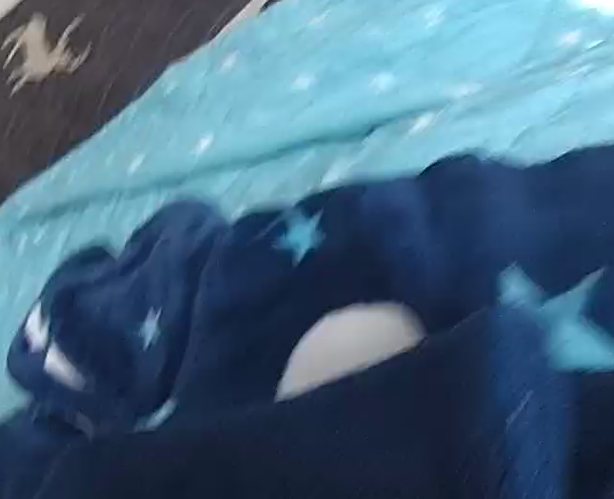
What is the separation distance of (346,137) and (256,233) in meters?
0.277

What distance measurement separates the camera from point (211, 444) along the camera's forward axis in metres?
0.183

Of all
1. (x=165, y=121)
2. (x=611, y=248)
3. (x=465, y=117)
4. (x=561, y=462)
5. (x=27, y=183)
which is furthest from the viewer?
(x=27, y=183)

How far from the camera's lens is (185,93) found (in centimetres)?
70.3

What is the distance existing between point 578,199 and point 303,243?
12.5 centimetres

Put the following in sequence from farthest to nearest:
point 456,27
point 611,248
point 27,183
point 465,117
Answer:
point 27,183
point 456,27
point 465,117
point 611,248

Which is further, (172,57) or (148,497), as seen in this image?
(172,57)

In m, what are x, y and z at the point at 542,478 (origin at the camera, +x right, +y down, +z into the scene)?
(0.049, 0.048, 0.110)

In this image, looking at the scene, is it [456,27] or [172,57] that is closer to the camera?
[456,27]

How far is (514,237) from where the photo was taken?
0.203 meters

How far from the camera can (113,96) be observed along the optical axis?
0.883 meters

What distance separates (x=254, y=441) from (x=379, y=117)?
415mm

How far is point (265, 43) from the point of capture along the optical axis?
65.3cm

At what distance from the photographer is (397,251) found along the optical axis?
23.0cm

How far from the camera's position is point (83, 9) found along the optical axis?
0.960 meters

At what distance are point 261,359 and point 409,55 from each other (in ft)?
1.302

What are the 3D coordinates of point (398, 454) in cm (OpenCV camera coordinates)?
(2.2, 5.0, 13.8)

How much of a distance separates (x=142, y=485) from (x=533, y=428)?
139 mm

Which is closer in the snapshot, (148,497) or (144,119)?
(148,497)

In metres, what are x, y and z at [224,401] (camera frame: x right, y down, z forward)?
(-0.036, 0.061, 0.241)

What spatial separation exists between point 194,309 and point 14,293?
2.182 ft

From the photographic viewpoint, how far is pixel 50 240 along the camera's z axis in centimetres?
81.3

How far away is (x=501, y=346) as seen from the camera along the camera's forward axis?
0.142 m
